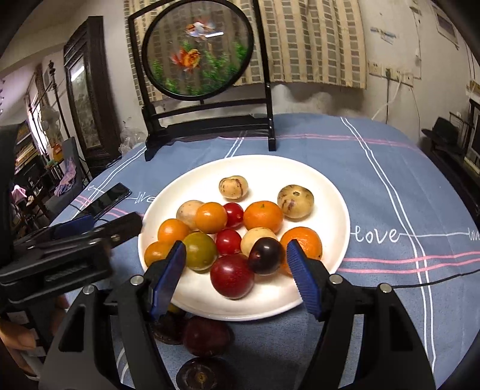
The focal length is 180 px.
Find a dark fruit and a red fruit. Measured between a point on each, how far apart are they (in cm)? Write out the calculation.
Dark fruit: pixel (232, 277), depth ≈ 13.8 cm
Red fruit: pixel (234, 210), depth ≈ 21.4 cm
Difference across the image ≈ 4.8 cm
Depth difference = 21.4 − 13.8 = 7.6 cm
Total distance = √(difference across the image² + depth difference²) = √(4.8² + 7.6²) = 9.0 cm
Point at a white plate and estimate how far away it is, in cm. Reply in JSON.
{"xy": [274, 294], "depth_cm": 15.0}
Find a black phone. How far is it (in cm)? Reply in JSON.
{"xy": [102, 205], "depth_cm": 31.1}
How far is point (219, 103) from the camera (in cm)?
41.7
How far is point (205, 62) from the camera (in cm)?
35.8
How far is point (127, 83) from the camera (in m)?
1.05
